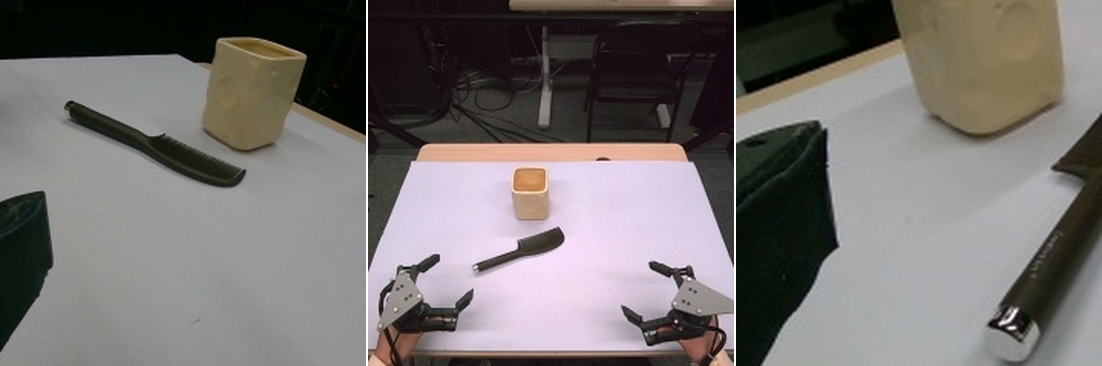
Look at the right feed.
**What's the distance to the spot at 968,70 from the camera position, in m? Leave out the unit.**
0.303

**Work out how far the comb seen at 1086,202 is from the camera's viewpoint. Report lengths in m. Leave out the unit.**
0.232

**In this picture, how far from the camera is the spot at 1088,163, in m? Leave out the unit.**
0.265

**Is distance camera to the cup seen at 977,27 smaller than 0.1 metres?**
no

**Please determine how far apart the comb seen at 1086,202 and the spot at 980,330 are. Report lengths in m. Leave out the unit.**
0.072

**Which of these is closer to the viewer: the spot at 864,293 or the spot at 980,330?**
spot at 980,330

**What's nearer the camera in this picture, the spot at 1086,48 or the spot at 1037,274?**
spot at 1037,274

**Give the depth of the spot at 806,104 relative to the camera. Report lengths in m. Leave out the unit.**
0.441

